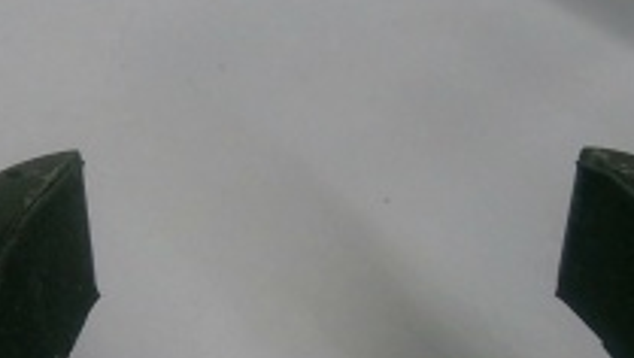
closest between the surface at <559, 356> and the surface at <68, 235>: surface at <68, 235>
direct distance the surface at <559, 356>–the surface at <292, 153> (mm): 82
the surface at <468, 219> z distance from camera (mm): 161
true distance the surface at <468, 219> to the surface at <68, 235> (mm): 100
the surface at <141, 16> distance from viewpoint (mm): 217
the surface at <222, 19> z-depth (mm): 210
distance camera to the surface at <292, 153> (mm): 179
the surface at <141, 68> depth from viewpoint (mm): 204
